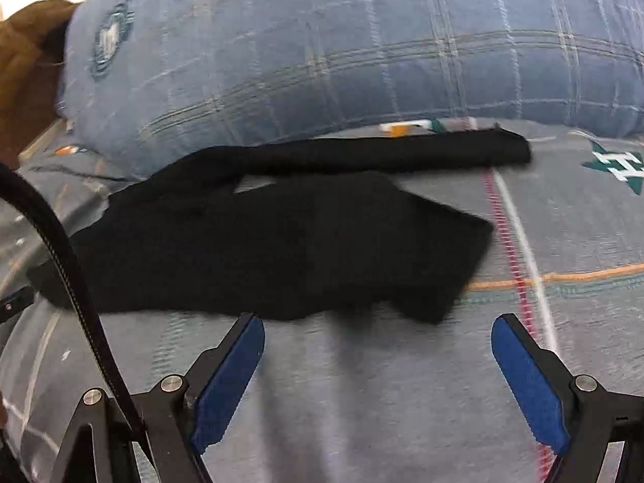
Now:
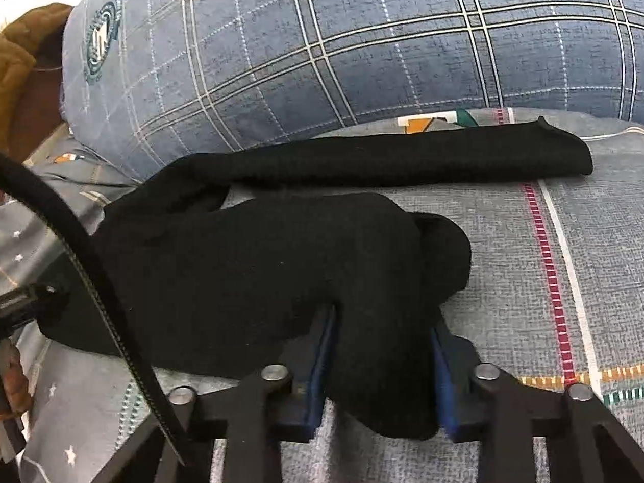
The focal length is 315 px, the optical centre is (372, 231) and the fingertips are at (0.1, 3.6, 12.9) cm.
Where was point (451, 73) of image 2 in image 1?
[426, 89]
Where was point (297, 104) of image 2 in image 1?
[298, 111]
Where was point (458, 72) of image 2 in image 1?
[432, 88]
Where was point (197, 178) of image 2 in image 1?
[233, 164]
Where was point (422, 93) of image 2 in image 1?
[402, 105]
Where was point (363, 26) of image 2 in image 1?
[356, 48]
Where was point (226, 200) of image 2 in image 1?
[241, 186]
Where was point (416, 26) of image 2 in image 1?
[400, 51]
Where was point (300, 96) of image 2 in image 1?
[301, 104]
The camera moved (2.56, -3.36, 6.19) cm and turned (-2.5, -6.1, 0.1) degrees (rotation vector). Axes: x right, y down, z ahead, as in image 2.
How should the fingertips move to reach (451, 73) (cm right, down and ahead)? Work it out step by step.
In image 1: (426, 89)
Lens distortion: too large to triangulate
Depth by eye ≈ 26.5 cm
Right of the camera ≈ 7.5 cm
Down from the camera ≈ -14.9 cm
Offset = (right, down, depth) - fingertips = (7.5, -14.9, 26.5) - (0.1, 3.6, 12.9) = (7.4, -18.5, 13.6) cm
Is that point where the fingertips would close? no
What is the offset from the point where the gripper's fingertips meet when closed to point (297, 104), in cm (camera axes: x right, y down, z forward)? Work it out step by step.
In image 1: (298, 111)
Lens distortion: small
Corrected for the turn = (298, 111) rotated by (2.5, 6.1, -0.1) degrees = (331, 98)
Parallax in x = 331 - 297 = 34 px
Pixels from centre = 331 - 372 = -41 px
Depth = (focal length × move right - pixels from centre × move ahead) / parallax = (315 × 2.56 - (-41) × 6.19) / 34 = (806.4 - (-253.79)) / 34 = 1060.19 / 34 = 31.2 cm
Right of the camera ≈ -8.0 cm
Down from the camera ≈ -13.6 cm
Offset = (right, down, depth) - fingertips = (-8.0, -13.6, 31.2) - (0.1, 3.6, 12.9) = (-8.1, -17.2, 18.3) cm
Is that point where the fingertips would close? no
